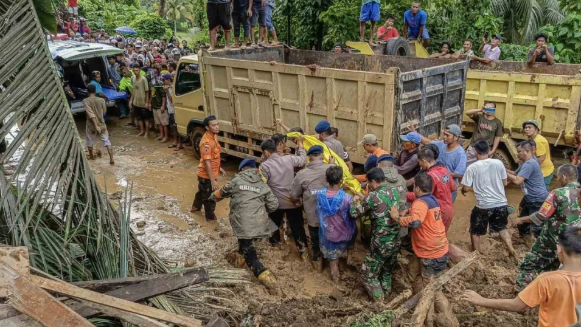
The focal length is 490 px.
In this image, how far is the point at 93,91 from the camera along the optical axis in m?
8.97

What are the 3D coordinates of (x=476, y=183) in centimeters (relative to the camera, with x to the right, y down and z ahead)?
(198, 21, 520)

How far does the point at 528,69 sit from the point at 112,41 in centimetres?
1499

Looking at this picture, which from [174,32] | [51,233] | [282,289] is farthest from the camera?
[174,32]

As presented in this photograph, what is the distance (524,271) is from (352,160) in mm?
2666

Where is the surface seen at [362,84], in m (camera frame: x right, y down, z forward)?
(0.89, -0.97, 6.09)

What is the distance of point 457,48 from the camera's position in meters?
11.5

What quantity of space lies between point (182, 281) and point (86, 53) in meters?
11.1

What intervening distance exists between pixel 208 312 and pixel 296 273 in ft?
6.48

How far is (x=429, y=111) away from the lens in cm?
658

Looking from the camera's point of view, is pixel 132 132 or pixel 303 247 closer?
pixel 303 247

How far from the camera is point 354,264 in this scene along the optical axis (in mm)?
5360

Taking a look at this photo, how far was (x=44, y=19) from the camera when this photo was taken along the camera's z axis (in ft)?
13.9

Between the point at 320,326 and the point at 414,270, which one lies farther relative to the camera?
the point at 414,270

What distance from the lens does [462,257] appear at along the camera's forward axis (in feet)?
17.0

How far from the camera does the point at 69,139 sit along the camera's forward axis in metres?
3.12

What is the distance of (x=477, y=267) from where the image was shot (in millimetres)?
4974

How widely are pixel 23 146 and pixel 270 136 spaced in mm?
4416

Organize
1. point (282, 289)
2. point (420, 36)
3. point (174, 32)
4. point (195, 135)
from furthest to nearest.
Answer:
point (174, 32), point (420, 36), point (195, 135), point (282, 289)

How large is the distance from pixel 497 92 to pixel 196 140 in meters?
5.17

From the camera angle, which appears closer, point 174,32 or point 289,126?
point 289,126

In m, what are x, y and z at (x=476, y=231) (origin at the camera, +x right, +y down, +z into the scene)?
(2.07, 0.75, 5.41)

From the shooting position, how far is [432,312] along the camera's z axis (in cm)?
395
